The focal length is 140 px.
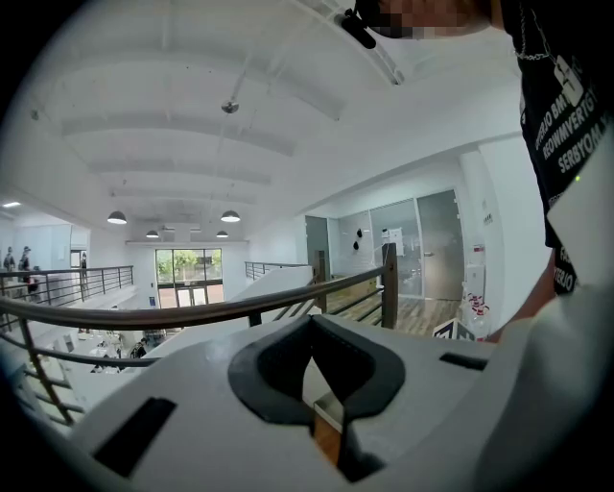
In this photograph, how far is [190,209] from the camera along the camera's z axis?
4.995m

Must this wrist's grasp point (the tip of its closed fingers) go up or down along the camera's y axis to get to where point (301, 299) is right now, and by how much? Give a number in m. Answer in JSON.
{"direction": "down", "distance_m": 0.253}

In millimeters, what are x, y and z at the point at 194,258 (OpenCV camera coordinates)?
(-5154, 595, 5539)

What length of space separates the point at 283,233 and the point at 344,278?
11.149 feet

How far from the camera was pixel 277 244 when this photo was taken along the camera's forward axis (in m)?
4.635

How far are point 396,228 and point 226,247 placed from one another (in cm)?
659.8

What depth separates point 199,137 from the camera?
2.332 m

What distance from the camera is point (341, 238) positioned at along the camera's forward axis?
4994 millimetres

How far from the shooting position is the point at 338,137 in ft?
7.428

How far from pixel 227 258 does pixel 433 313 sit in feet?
23.919

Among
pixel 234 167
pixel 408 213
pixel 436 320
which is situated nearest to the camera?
pixel 436 320

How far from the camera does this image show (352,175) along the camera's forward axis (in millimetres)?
2109

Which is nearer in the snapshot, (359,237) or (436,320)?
(436,320)

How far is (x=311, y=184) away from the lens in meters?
2.917

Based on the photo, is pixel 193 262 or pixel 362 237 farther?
pixel 193 262

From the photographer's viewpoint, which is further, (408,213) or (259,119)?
(408,213)

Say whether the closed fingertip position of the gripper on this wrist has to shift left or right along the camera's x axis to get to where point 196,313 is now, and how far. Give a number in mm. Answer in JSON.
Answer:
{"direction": "left", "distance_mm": 473}

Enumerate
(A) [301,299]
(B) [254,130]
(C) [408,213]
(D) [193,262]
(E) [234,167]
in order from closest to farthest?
(A) [301,299] → (B) [254,130] → (C) [408,213] → (E) [234,167] → (D) [193,262]

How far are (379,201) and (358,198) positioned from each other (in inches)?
27.86

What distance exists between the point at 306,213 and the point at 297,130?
2.297m

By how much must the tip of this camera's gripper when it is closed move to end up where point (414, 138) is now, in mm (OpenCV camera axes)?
(1296, -1371, 1201)

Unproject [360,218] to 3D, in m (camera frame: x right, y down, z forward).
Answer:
(1.609, -0.852, 4.381)

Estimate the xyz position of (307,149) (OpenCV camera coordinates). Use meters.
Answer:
(-0.034, -2.197, 2.961)

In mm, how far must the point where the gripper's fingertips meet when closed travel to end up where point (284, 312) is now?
2489

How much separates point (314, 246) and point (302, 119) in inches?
129.53

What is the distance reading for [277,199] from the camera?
13.606ft

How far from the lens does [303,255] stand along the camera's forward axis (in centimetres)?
404.7
